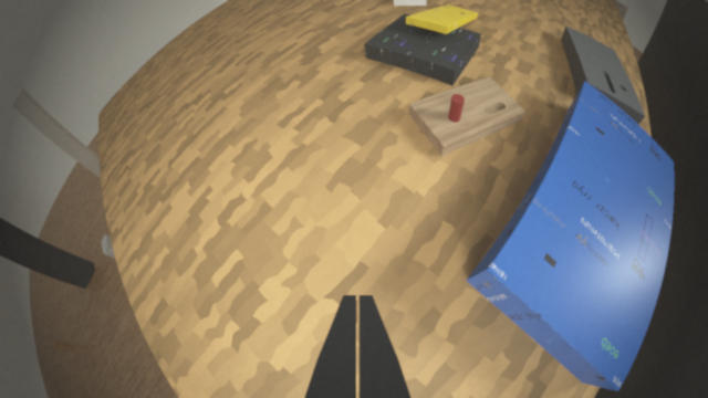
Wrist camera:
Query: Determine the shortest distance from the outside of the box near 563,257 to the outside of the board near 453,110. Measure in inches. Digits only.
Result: 1.6
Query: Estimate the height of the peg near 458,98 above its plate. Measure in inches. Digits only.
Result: 1.0
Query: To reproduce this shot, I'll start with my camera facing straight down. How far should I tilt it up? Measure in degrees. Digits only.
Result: 27
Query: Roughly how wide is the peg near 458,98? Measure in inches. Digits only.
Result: 0.4
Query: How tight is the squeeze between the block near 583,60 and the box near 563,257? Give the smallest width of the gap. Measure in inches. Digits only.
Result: 1.2
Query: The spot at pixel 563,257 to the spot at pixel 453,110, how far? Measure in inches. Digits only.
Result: 5.7
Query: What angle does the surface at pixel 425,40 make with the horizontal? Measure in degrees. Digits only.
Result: 0
